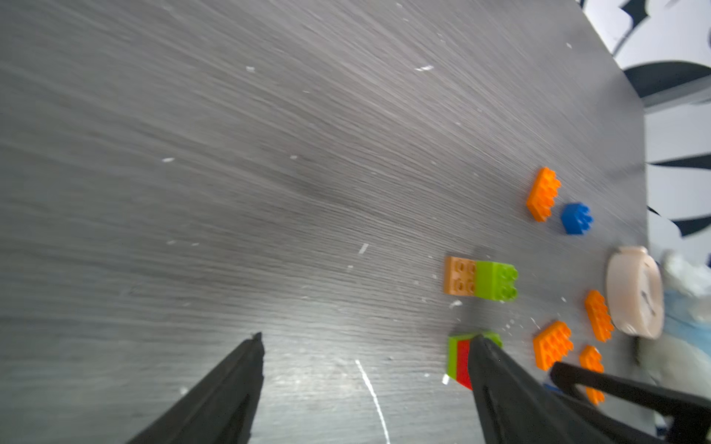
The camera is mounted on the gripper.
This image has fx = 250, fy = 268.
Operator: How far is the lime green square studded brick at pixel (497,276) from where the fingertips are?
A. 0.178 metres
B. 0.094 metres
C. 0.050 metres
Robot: A. 0.178 metres
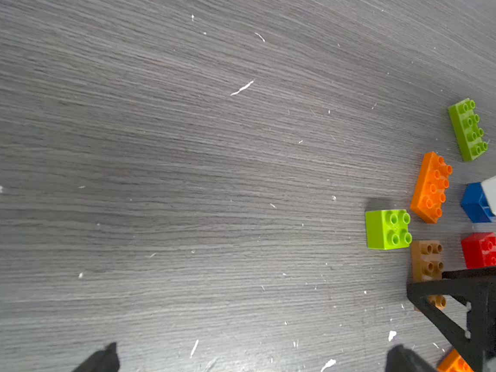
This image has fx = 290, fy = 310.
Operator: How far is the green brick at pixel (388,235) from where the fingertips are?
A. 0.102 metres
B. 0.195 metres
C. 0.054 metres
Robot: B. 0.195 metres
